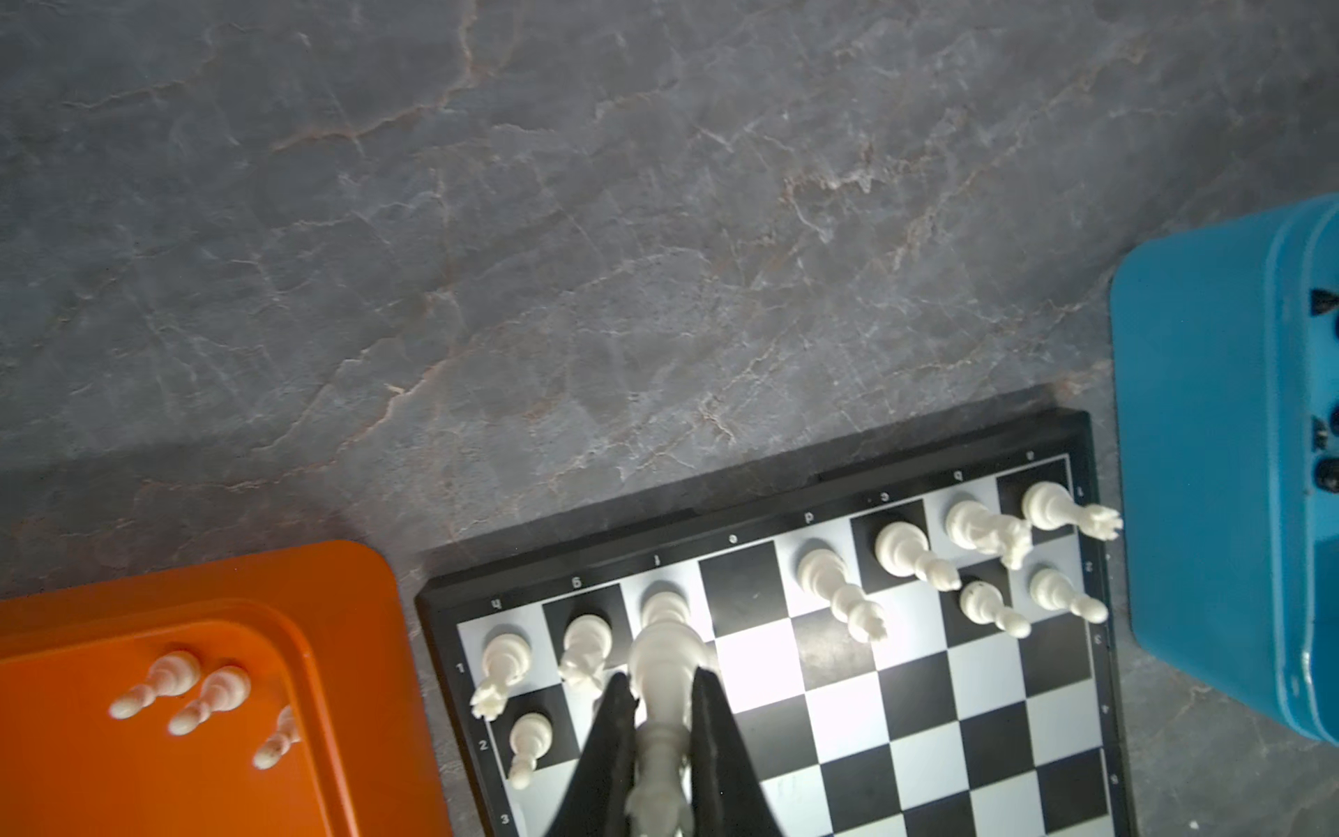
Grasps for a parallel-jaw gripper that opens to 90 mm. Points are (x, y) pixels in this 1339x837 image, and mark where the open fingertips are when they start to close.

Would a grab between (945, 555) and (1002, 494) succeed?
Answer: Yes

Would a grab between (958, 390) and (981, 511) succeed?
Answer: No

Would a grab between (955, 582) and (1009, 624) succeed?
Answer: Yes

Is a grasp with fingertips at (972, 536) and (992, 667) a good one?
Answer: No

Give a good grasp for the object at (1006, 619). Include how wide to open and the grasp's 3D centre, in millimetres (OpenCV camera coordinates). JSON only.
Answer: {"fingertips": [[942, 660], [1024, 545]], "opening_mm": 54, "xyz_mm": [128, 67, 189]}

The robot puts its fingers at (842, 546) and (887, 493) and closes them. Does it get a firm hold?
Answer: No

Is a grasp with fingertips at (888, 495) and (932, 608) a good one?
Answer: Yes

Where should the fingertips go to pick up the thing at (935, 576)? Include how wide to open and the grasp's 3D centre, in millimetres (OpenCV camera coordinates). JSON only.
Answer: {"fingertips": [[882, 579], [929, 522]], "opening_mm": 28, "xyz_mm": [93, 45, 181]}

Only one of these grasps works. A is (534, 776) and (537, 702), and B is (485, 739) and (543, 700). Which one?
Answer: A

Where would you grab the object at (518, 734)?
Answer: [[526, 700], [536, 778]]

